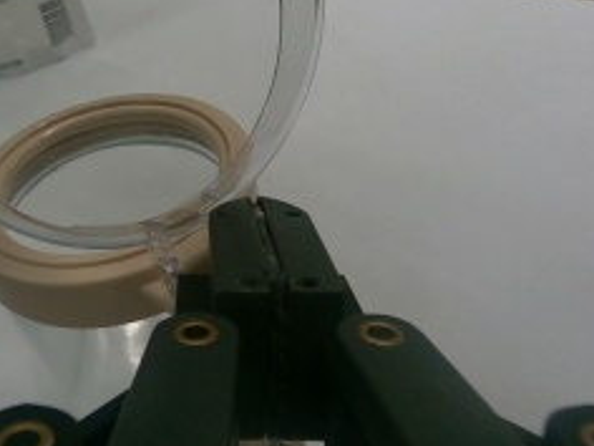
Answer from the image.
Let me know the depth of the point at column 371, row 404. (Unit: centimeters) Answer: The camera is 6.2 cm from the point at column 371, row 404.
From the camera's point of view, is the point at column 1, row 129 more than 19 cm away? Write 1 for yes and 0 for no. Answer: 1
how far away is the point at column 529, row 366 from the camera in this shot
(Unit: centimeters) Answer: Roughly 20.6 cm.
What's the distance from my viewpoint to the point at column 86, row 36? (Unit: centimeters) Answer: The depth is 39.7 cm.
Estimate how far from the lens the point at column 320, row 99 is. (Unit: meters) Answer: Estimated at 0.338 m.
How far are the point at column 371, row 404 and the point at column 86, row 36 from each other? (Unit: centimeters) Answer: Straight line: 40.9 cm.
